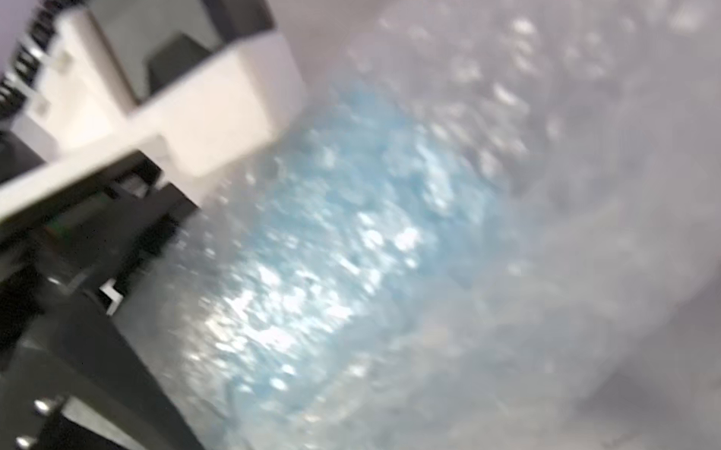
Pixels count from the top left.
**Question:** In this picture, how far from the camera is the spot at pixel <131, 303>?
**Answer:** 5.9 in

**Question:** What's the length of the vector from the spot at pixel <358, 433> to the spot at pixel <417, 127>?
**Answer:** 2.7 in

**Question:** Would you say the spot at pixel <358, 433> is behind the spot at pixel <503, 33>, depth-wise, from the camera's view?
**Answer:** yes

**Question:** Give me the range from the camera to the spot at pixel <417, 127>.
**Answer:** 4.2 in

